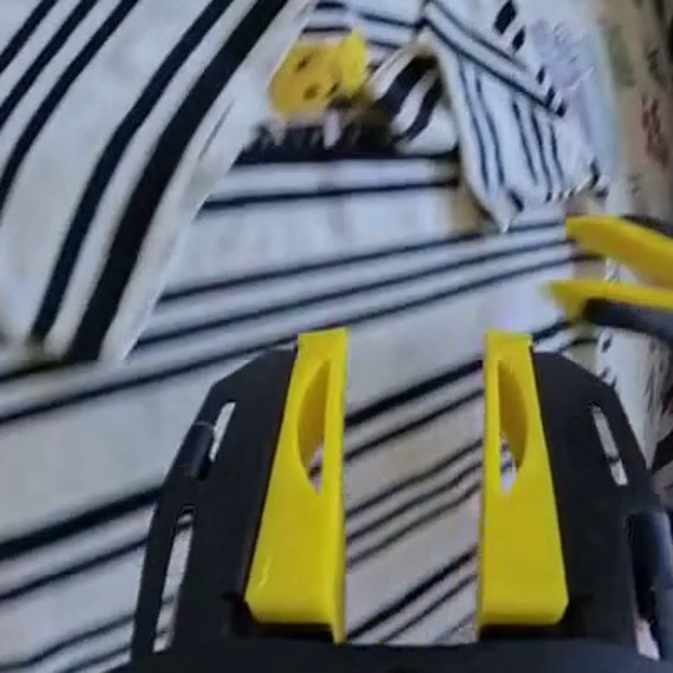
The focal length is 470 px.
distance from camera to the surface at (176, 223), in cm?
20.5
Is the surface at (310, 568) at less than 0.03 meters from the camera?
nope
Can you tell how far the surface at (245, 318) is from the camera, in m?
0.228
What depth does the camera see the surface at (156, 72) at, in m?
0.192
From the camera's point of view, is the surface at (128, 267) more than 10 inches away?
nope
